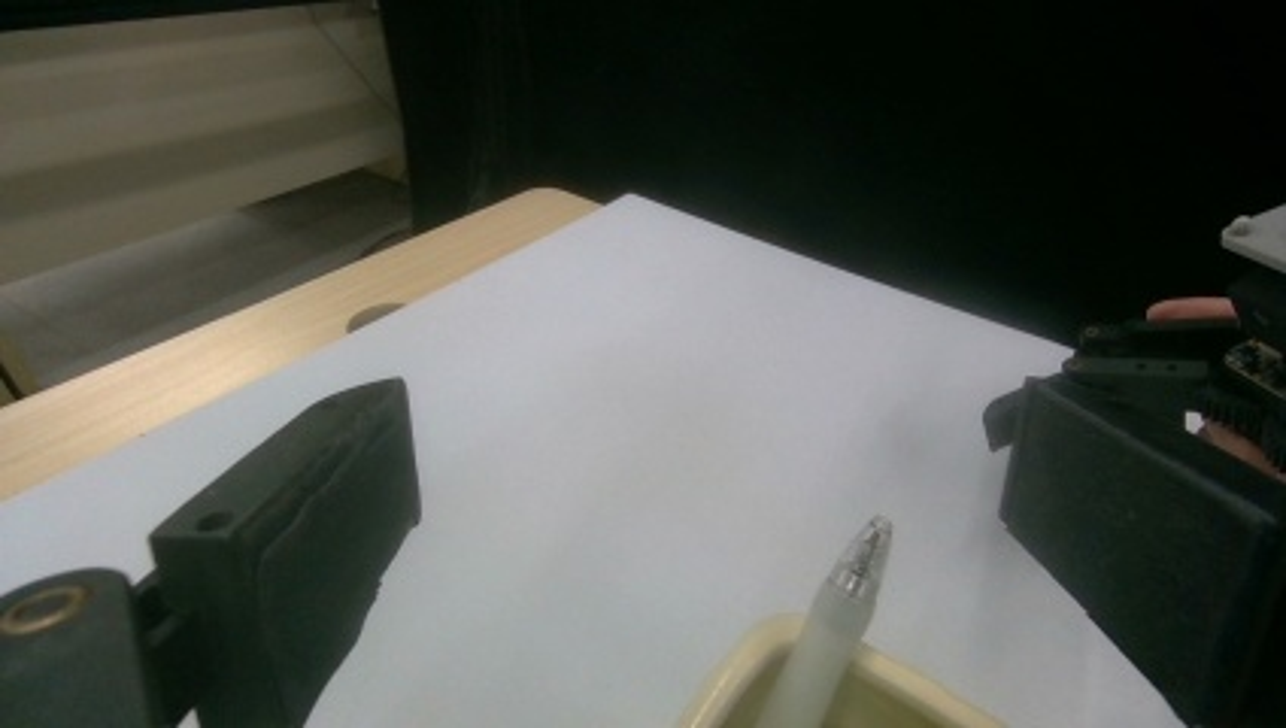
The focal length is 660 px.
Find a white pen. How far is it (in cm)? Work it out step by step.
Pixel: (829, 644)
Edge pixels: (809, 616), (858, 639)
Size in the image = √((858 − 809)² + (639 − 616)²) = 54 px
Real size ≈ 1.0 cm
Depth = focal length × real size ÷ size in the image = 660 × 1.0 ÷ 54 = 12.2 cm
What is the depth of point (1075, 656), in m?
0.26
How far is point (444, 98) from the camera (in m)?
1.43
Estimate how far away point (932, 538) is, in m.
0.30
